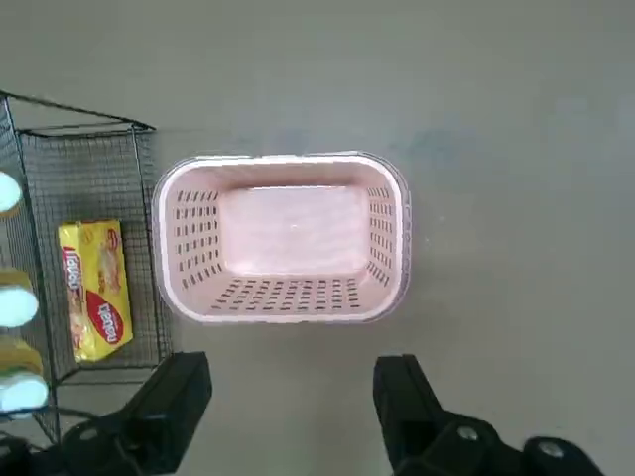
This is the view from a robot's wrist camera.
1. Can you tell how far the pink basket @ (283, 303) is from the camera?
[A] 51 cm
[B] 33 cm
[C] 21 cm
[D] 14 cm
A
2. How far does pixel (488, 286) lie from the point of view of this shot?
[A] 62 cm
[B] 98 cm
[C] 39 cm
A
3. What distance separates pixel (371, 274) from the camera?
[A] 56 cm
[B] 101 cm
A
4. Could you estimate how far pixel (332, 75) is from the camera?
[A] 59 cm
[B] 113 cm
A
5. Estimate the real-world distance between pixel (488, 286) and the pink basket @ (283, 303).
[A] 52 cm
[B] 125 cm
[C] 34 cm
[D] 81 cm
C
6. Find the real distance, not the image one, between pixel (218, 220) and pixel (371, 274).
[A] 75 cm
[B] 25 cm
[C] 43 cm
B
